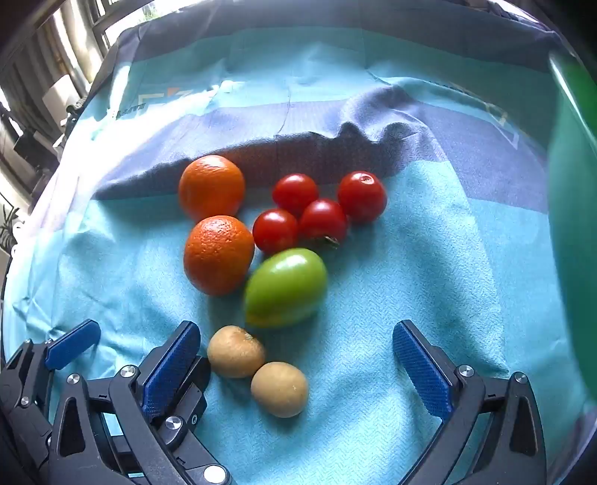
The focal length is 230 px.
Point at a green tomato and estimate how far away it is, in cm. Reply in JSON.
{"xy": [286, 286], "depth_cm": 9.9}
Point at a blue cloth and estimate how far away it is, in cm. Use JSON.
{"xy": [410, 261], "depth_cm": 11.8}
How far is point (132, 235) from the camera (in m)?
0.155
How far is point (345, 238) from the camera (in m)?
0.136
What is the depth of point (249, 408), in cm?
9.5
